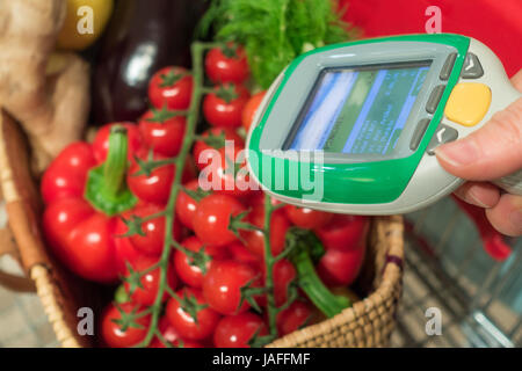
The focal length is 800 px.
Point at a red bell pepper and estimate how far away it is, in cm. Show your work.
Position in the image: (93, 204)
Endpoints: (85, 277), (102, 128)
Apparent span = √((102 − 85)² + (277 − 128)²) = 150 px
Actual span ≈ 8.3 cm
Depth = focal length × actual span / apparent span = 800 × 8.3 / 150 = 44.3 cm
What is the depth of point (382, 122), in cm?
33.6
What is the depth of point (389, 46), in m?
0.346
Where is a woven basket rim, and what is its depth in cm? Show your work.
Position in the image: (284, 341)
Endpoints: (44, 310), (399, 282)
Apparent span = √((399 − 44)² + (310 − 282)²) = 356 px
Actual span ≈ 17.1 cm
Depth = focal length × actual span / apparent span = 800 × 17.1 / 356 = 38.4 cm
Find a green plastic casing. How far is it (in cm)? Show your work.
Position in the image: (362, 173)
Endpoints: (288, 196), (469, 43)
Apparent span = √((469 − 288)² + (196 − 43)²) = 237 px
Actual span ≈ 9.4 cm
Depth = focal length × actual span / apparent span = 800 × 9.4 / 237 = 31.7 cm
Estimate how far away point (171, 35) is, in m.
0.478
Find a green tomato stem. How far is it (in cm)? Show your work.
Position in the image: (176, 186)
Endpoints: (146, 346), (202, 44)
Apparent span = √((202 − 146)² + (346 − 44)²) = 307 px
Actual span ≈ 16.6 cm
Depth = focal length × actual span / apparent span = 800 × 16.6 / 307 = 43.3 cm
